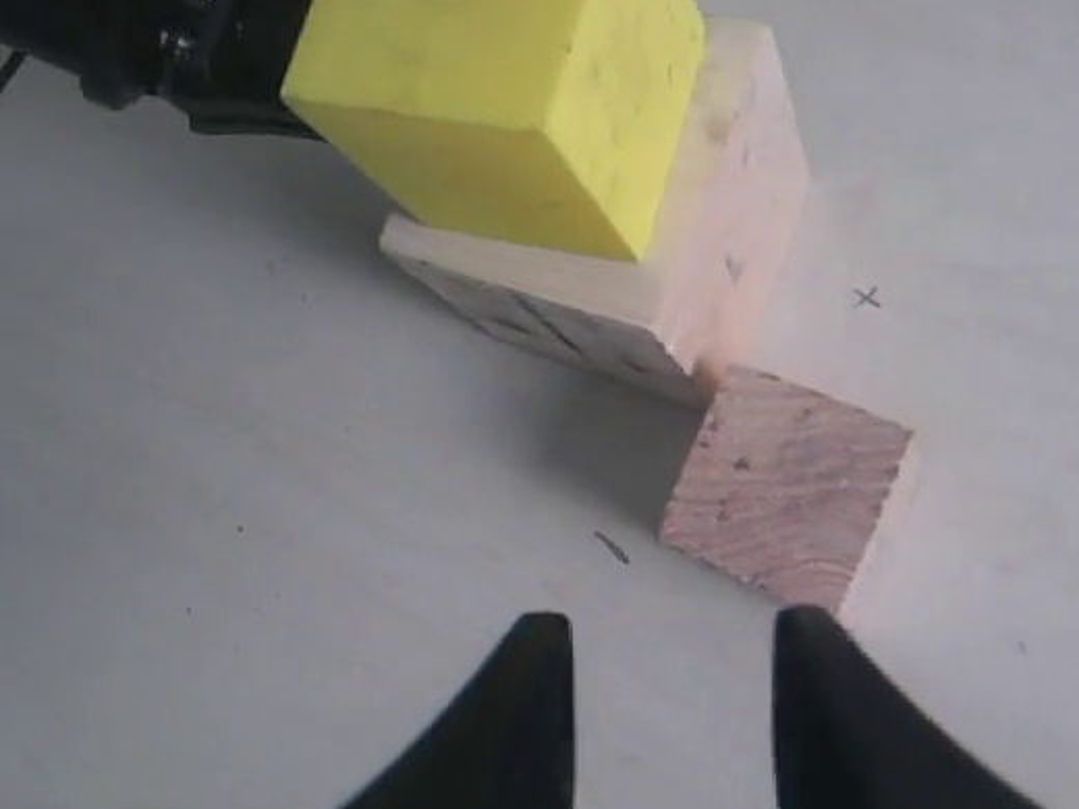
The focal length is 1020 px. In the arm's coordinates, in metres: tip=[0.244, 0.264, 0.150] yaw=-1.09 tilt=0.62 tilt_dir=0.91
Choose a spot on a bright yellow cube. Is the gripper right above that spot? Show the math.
Bright yellow cube: pixel (505, 84)
Where the gripper would land: (830, 645)
Offset right in the picture ≈ -0.043 m
Offset up in the picture ≈ 0.102 m
Picture right, in the arm's axes = (cos(yaw), sin(yaw)) = (cos(-1.09), sin(-1.09)) = (0.462, -0.887)
Picture up, in the arm's axes = (-sin(yaw), cos(yaw)) = (0.887, 0.462)
Move = offset right * picture right + offset up * picture up = -0.043 * (0.462, -0.887) + 0.102 * (0.887, 0.462) = (0.071, 0.085) m
Goal = tip + move = (0.244, 0.264) + (0.071, 0.085) = (0.315, 0.349) m
Distance to move = sqrt(0.071^2 + 0.085^2) = 0.111 m
Lined up (within 0.02 m)? 0.111 >= 0.02, so no
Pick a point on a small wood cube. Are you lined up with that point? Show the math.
Small wood cube: pixel (791, 478)
Where the gripper would land: (830, 645)
Offset right in the picture ≈ -0.004 m
Offset up in the picture ≈ 0.040 m
Picture right, in the arm's axes = (cos(yaw), sin(yaw)) = (cos(-1.09), sin(-1.09)) = (0.462, -0.887)
Picture up, in the arm's axes = (-sin(yaw), cos(yaw)) = (0.887, 0.462)
Move = offset right * picture right + offset up * picture up = -0.004 * (0.462, -0.887) + 0.040 * (0.887, 0.462) = (0.034, 0.022) m
Goal = tip + move = (0.244, 0.264) + (0.034, 0.022) = (0.278, 0.286) m
Distance to move = sqrt(0.034^2 + 0.022^2) = 0.040 m
Lined up (within 0.02 m)? 0.040 >= 0.02, so no
